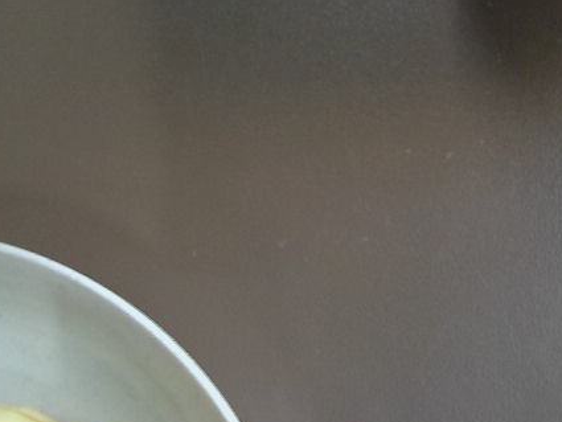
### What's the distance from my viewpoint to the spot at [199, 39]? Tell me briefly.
From the viewpoint of this photo, the spot at [199, 39] is 170 mm away.

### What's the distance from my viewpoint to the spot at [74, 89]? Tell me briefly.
From the viewpoint of this photo, the spot at [74, 89] is 174 mm away.

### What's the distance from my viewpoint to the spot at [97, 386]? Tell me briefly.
From the viewpoint of this photo, the spot at [97, 386] is 170 mm away.

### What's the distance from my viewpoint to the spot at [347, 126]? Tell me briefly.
From the viewpoint of this photo, the spot at [347, 126] is 165 mm away.

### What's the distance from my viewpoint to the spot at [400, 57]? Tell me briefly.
From the viewpoint of this photo, the spot at [400, 57] is 164 mm away.

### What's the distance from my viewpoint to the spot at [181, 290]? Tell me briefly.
From the viewpoint of this photo, the spot at [181, 290] is 169 mm away.

